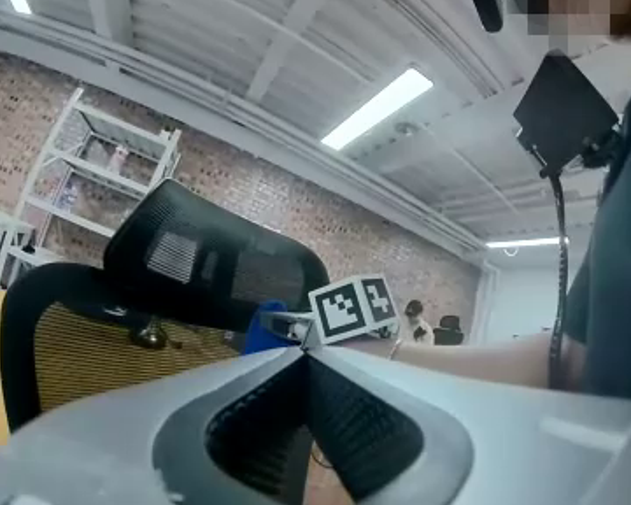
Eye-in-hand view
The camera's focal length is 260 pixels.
am i right that the spot at pixel x=368, y=34 is further from camera than the spot at pixel x=277, y=209
True or false?
false
The spot at pixel x=414, y=206 and the spot at pixel x=482, y=295: how much farther off is the second one? Tell me briefly.
Around 120 cm deeper.
Say whether the spot at pixel x=137, y=27 is located less than 400 cm from the camera that shot this. True or false?
true
Compare the depth of the spot at pixel x=239, y=262 and the spot at pixel x=332, y=186; which is closer to the camera? Answer in a sentence.
It looks like the spot at pixel x=239, y=262 is nearer.
How far are the spot at pixel x=277, y=209 and the spot at pixel x=414, y=206 from each other? Tell me briefly.
roughly 186 cm
Give an estimate of the distance between the spot at pixel x=137, y=27 and the spot at pixel x=332, y=186. Tell me briefly.
About 292 cm apart.
